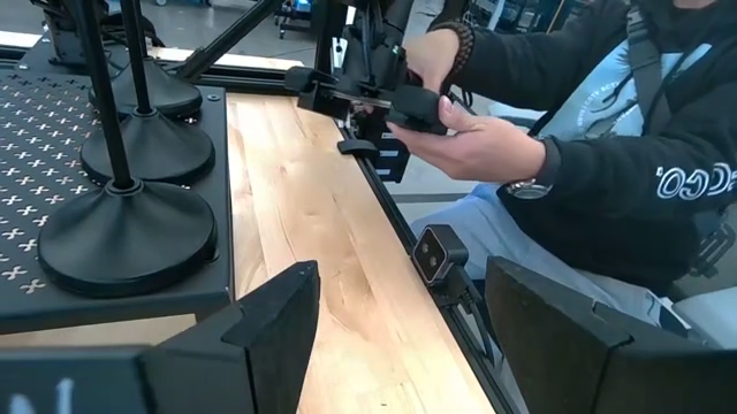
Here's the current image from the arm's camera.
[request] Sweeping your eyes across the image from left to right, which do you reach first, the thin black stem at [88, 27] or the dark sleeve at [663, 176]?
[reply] The thin black stem
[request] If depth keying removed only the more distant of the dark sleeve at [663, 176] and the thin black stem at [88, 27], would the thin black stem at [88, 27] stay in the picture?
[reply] Yes
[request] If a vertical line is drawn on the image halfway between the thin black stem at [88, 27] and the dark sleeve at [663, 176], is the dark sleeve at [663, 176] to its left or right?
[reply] Right
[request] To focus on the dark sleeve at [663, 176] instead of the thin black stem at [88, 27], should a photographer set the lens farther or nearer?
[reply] Farther
